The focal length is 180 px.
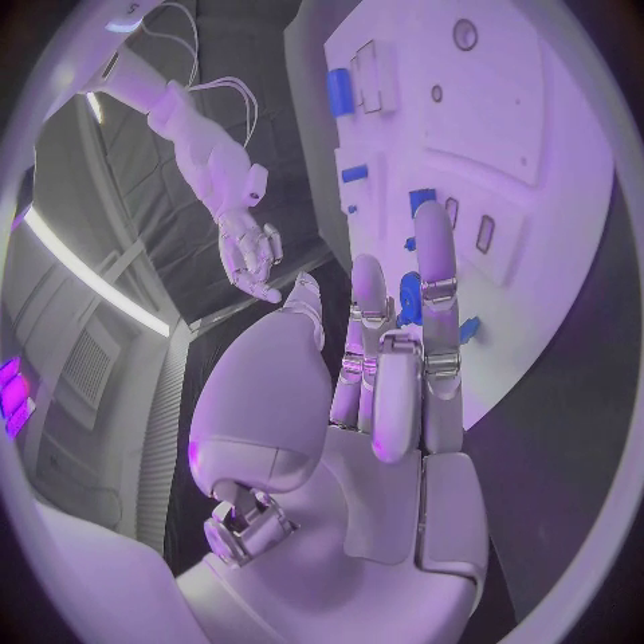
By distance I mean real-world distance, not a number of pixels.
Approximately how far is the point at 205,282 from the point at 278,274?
1.791ft

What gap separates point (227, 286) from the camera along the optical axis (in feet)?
3.967

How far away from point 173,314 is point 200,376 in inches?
47.93

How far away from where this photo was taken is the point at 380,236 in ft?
0.898

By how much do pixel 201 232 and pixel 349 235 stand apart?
104.6cm

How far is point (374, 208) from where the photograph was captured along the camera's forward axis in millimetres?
245

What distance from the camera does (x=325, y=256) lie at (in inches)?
55.36

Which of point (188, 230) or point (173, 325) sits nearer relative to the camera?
point (188, 230)

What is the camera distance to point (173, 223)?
0.854 metres

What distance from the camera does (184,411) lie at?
0.916 m

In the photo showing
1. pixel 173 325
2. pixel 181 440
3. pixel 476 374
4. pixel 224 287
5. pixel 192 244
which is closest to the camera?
pixel 476 374

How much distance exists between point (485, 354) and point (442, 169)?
0.147 meters

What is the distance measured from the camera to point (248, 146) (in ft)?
2.496

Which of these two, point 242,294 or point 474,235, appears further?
point 242,294

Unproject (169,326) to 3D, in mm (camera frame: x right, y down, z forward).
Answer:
(-1734, 16, 1596)

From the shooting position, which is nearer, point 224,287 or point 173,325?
point 224,287

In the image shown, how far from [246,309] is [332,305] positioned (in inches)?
26.82

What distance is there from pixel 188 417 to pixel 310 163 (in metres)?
1.263

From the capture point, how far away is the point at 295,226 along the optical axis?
1.208 metres

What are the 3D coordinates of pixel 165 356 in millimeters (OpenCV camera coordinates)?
(-1521, 240, 1334)

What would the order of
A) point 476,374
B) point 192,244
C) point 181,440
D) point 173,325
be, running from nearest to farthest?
point 476,374
point 181,440
point 192,244
point 173,325

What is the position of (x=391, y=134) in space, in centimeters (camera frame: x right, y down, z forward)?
(7.7, -17.6, 15.8)

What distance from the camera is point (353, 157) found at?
9.57 inches
